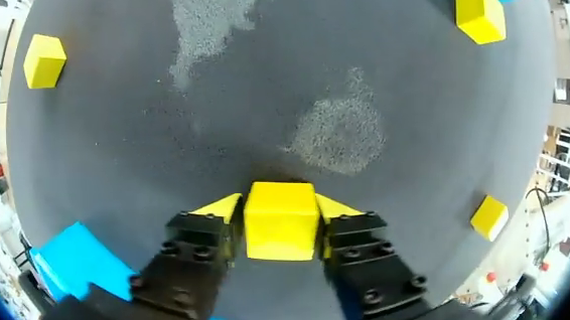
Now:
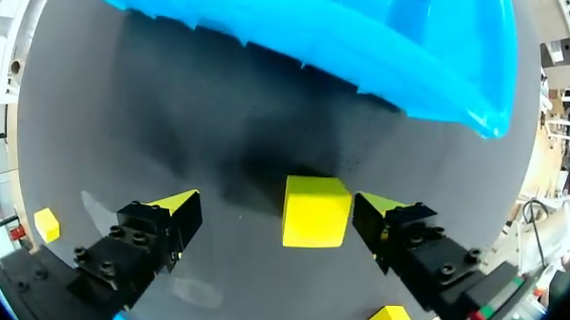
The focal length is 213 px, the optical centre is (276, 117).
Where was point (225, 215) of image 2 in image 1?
[419, 5]
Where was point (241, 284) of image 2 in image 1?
[418, 108]
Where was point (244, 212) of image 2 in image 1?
[433, 9]
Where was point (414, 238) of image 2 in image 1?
on the gripper
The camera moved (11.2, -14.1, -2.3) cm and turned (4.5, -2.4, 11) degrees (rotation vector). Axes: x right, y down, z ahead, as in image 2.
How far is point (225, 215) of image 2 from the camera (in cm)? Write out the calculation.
Match in image 1: (419, 5)
Lens distortion: too large to triangulate
Depth ≈ 12.1 cm
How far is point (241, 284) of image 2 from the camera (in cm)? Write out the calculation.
Match in image 1: (418, 108)
Lens distortion: too large to triangulate
Depth ≈ 12.3 cm
